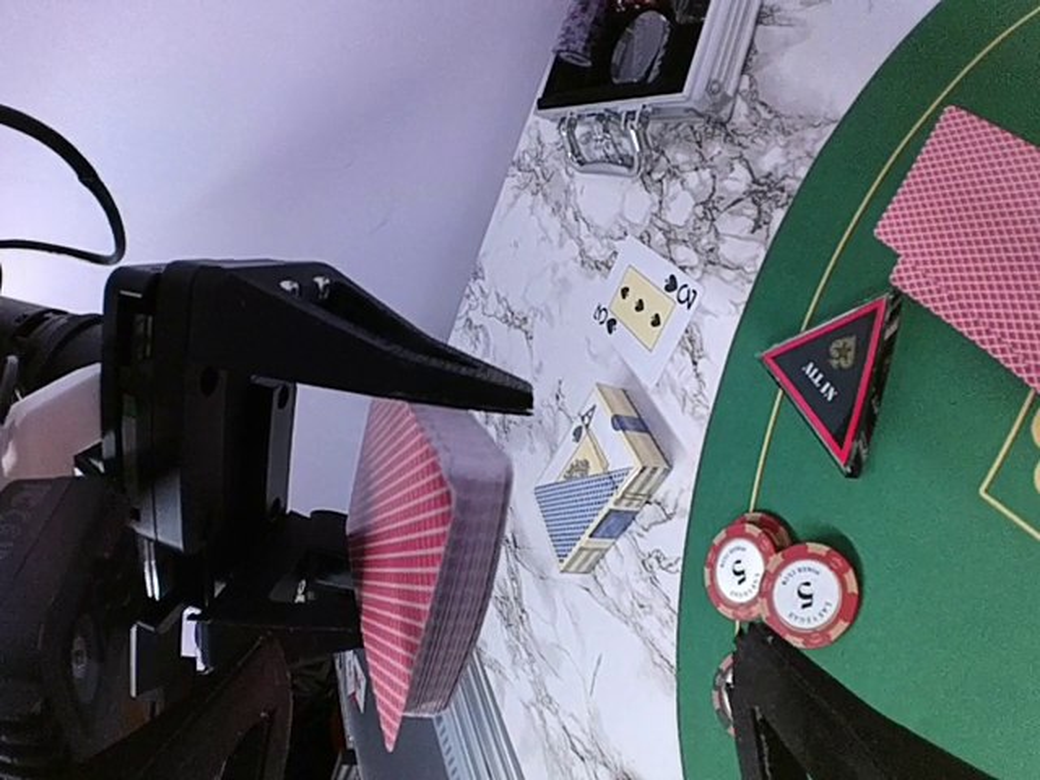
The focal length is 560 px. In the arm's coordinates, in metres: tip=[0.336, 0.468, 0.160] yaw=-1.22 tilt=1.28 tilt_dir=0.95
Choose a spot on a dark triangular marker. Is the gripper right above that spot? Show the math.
Dark triangular marker: at (832, 369)
Where the gripper would land: (513, 669)
Gap right in the picture ≈ 0.007 m
Gap up in the picture ≈ 0.090 m
Picture right, in the arm's axes = (cos(yaw), sin(yaw)) = (cos(-1.22), sin(-1.22)) = (0.344, -0.939)
Picture up, in the arm's axes = (-sin(yaw), cos(yaw)) = (0.939, 0.344)
Move = gap right × picture right + gap up × picture up = 0.007 × (0.344, -0.939) + 0.090 × (0.939, 0.344) = (0.087, 0.024) m
Target = tip + move = (0.336, 0.468) + (0.087, 0.024) = (0.423, 0.492) m
Distance to move = √(0.087² + 0.024²) = 0.090 m
Lined up (within 0.02 m)? 0.090 ≥ 0.02, so no
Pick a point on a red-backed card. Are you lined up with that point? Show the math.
Red-backed card: at (962, 218)
Where the gripper would land: (513, 669)
Gap right in the picture ≈ 0.076 m
Gap up in the picture ≈ 0.119 m
Picture right, in the arm's axes = (cos(yaw), sin(yaw)) = (cos(-1.22), sin(-1.22)) = (0.344, -0.939)
Picture up, in the arm's axes = (-sin(yaw), cos(yaw)) = (0.939, 0.344)
Move = gap right × picture right + gap up × picture up = 0.076 × (0.344, -0.939) + 0.119 × (0.939, 0.344) = (0.138, -0.030) m
Target = tip + move = (0.336, 0.468) + (0.138, -0.030) = (0.474, 0.438) m
Distance to move = √(0.138² + (-0.030)²) = 0.141 m
Lined up (within 0.02 m)? 0.141 ≥ 0.02, so no
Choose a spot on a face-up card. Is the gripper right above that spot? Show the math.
Face-up card: at (644, 309)
Where the gripper would land: (513, 669)
Gap right in the picture ≈ -0.101 m, after correcting for the viewing angle (in raw pixels, the point is right of the landing spot)
Gap up in the picture ≈ 0.182 m
Picture right, in the arm's axes = (cos(yaw), sin(yaw)) = (cos(-1.22), sin(-1.22)) = (0.344, -0.939)
Picture up, in the arm's axes = (-sin(yaw), cos(yaw)) = (0.939, 0.344)
Move = gap right × picture right + gap up × picture up = -0.101 × (0.344, -0.939) + 0.182 × (0.939, 0.344) = (0.136, 0.157) m
Target = tip + move = (0.336, 0.468) + (0.136, 0.157) = (0.472, 0.625) m
Distance to move = √(0.136² + 0.157²) = 0.208 m
Lined up (within 0.02 m)? 0.208 ≥ 0.02, so no
